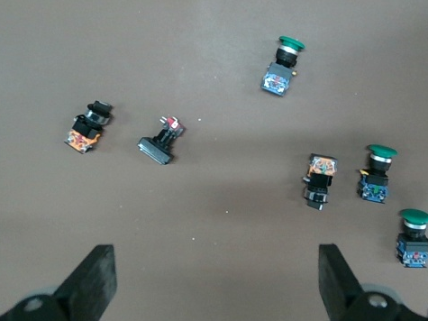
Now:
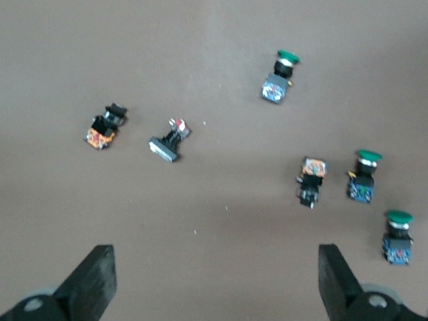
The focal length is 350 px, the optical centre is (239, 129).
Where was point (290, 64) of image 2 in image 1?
[294, 52]
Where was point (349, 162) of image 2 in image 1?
[360, 159]
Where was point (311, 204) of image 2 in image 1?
[319, 205]
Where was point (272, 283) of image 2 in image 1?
[278, 291]
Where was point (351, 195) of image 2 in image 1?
[364, 194]
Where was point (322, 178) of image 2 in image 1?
[331, 178]
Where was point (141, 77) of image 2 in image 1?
[127, 71]
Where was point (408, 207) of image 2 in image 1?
[425, 206]
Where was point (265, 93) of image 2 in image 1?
[266, 84]
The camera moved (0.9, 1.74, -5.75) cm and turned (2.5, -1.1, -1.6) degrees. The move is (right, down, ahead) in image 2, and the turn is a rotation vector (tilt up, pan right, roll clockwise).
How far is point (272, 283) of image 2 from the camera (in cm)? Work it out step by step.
Match in image 1: (278, 291)
Lens distortion: small
Corrected for the turn = (278, 291) rotated by (-2.5, 1.1, 1.6) degrees = (281, 311)
Parallax in y = 311 - 283 = 28 px
Pixels from centre = 311 - 129 = 182 px
Depth = (focal length × move down - pixels from centre × move ahead) / parallax = (350 × 1.74 - 182 × (-5.75)) / 28 = (609 - (-1046.5)) / 28 = 1655.5 / 28 = 59.1 cm
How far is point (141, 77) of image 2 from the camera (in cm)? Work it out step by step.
Match in image 1: (127, 71)
Lens distortion: small
Corrected for the turn = (127, 71) rotated by (-2.5, 1.1, 1.6) degrees = (136, 84)
Parallax in y = 84 - 77 = 7 px, too small to triangulate
Depth by eye ≈ 57.9 cm
